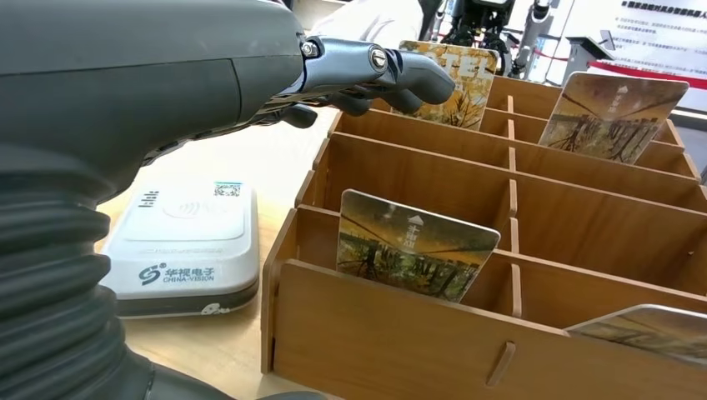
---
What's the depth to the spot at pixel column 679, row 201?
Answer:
165 mm
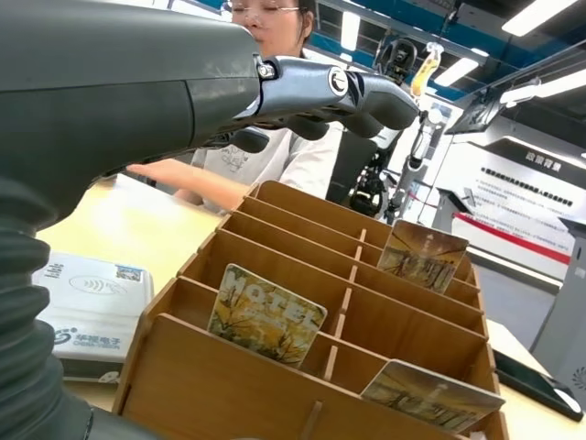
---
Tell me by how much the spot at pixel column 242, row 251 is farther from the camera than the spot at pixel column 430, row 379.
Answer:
98 mm
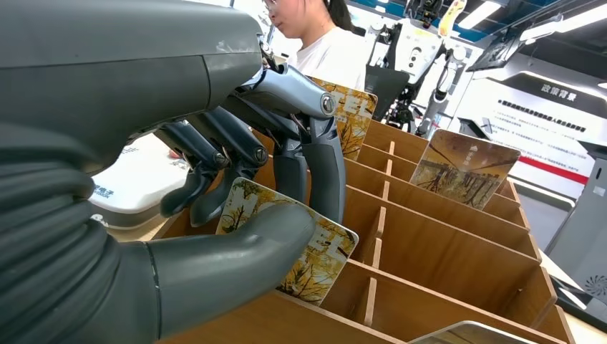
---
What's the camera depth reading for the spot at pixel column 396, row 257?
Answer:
191 mm
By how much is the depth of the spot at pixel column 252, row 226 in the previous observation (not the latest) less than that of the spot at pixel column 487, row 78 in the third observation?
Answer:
5516 mm
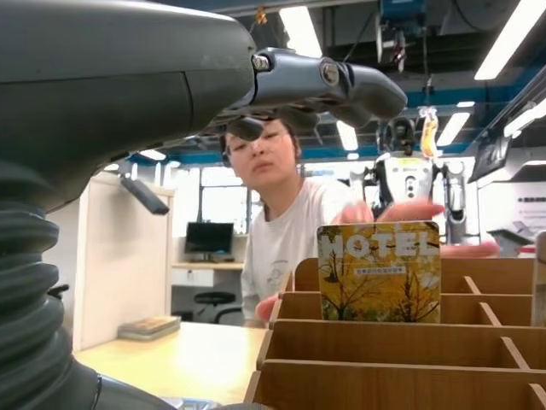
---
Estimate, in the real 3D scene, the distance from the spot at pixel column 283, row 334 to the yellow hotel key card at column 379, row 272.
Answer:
49 mm
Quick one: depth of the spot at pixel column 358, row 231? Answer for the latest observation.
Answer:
154 mm
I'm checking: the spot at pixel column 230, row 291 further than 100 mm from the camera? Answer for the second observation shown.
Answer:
yes
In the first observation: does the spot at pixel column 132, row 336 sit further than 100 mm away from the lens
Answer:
yes
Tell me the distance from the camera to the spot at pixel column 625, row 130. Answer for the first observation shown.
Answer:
162 mm
